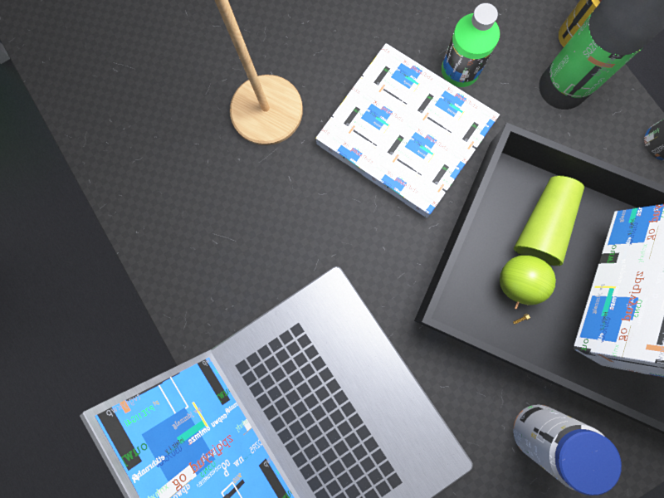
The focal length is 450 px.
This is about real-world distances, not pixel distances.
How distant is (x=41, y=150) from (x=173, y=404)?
1425mm

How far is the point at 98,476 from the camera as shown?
4.681 feet

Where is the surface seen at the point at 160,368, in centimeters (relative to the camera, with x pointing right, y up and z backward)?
(-55.6, -38.9, -146.6)

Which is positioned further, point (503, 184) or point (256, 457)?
point (503, 184)

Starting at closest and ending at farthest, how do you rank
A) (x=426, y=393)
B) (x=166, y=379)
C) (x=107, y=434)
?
(x=107, y=434)
(x=166, y=379)
(x=426, y=393)

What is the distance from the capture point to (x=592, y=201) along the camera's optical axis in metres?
0.68

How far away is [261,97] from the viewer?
0.66 meters

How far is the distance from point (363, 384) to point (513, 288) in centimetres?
24.7

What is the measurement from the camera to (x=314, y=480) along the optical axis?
62.9cm

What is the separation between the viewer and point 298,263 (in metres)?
0.69

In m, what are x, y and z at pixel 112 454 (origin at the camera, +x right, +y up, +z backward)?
(-0.227, -0.212, -0.467)

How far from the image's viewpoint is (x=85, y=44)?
2.469ft

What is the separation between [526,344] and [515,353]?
2.1 centimetres

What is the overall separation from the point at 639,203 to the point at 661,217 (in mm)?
113

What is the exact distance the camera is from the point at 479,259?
0.67 meters

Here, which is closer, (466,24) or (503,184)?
(466,24)

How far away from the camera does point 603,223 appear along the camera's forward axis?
673mm
